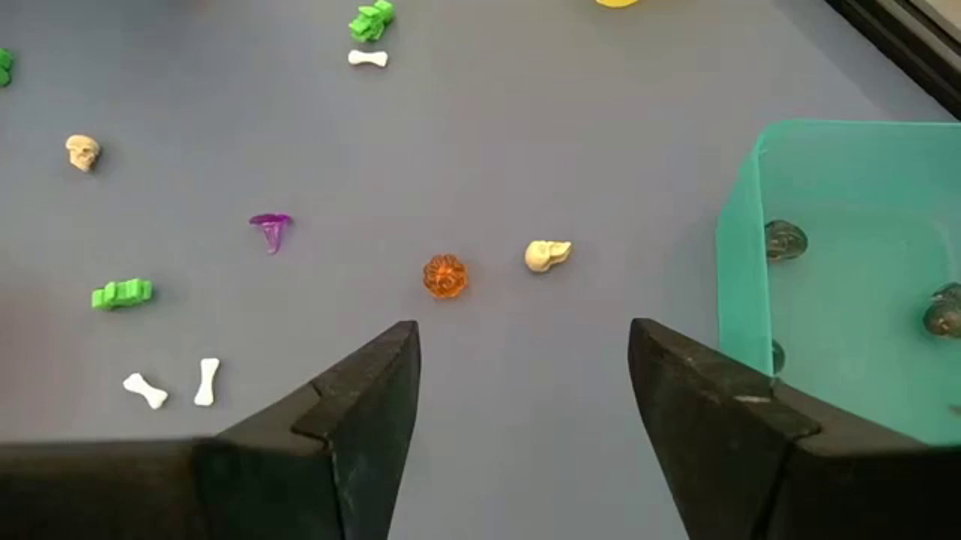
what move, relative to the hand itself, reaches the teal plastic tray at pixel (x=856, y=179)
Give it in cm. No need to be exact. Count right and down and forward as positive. [17, -1, 13]
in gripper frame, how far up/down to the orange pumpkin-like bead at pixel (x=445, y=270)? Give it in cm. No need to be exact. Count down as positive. 4
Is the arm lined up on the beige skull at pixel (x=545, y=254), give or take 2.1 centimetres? no
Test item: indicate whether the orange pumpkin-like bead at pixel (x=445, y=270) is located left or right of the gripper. left
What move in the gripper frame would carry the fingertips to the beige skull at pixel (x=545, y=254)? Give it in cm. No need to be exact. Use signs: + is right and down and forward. [2, 3, 14]
